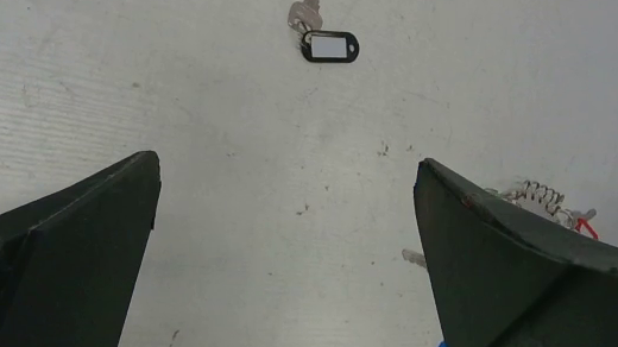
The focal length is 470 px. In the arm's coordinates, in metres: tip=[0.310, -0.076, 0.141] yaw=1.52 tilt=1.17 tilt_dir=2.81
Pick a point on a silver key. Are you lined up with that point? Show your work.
Silver key: at (304, 17)
Spot straight below the gripper: (169, 180)
Offset right in the image ≈ 0.083 m
Offset up in the image ≈ 0.111 m
Image right, in the arm's axes = (cos(yaw), sin(yaw)) = (cos(1.52), sin(1.52)) = (0.051, 0.999)
Image up, in the arm's axes = (-sin(yaw), cos(yaw)) = (-0.999, 0.051)
Move = offset right × image right + offset up × image up = 0.083 × (0.051, 0.999) + 0.111 × (-0.999, 0.051) = (-0.107, 0.089) m
Target = tip + move = (0.310, -0.076) + (-0.107, 0.089) = (0.203, 0.013) m
Length of the move = √((-0.107)² + 0.089²) = 0.139 m
Lined up (within 0.02 m)? 0.139 ≥ 0.02, so no
